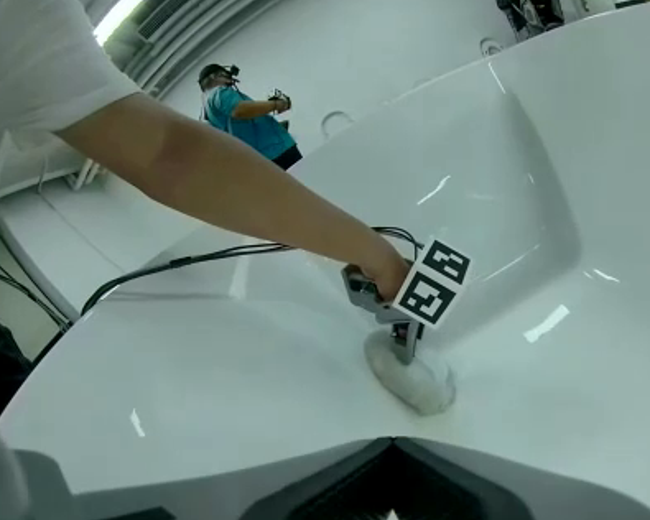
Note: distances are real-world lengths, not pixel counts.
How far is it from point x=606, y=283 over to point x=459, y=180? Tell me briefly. Roughly 0.37 metres.
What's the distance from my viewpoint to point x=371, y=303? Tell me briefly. I'd say 0.33 metres.
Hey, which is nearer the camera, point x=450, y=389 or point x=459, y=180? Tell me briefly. That would be point x=450, y=389.
